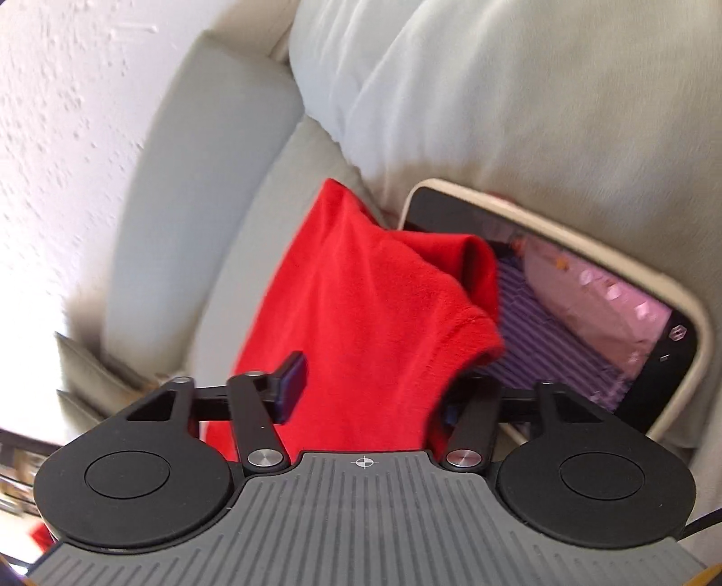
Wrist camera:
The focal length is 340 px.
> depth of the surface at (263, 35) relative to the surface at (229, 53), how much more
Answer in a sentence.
The gap is 88 mm.
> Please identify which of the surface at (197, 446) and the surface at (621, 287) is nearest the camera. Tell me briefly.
the surface at (197, 446)
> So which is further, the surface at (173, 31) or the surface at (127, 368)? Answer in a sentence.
The surface at (127, 368) sits farther back.
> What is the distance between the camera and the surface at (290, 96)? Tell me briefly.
453 mm, roughly.
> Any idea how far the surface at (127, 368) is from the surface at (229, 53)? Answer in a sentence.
The distance is about 867 mm.
